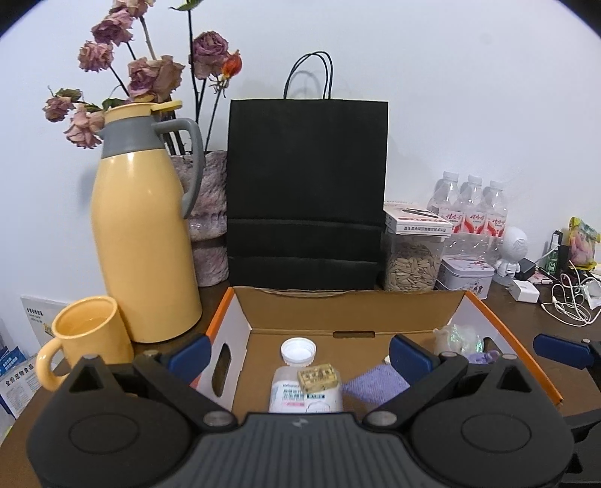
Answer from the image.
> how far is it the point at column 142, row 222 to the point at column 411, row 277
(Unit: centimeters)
43.4 cm
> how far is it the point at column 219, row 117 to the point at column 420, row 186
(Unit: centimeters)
43.4 cm
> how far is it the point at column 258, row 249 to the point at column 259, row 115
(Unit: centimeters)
22.6 cm
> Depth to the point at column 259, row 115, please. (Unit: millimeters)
391 mm
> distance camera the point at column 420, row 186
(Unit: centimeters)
52.7 cm
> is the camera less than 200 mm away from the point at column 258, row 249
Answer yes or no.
no
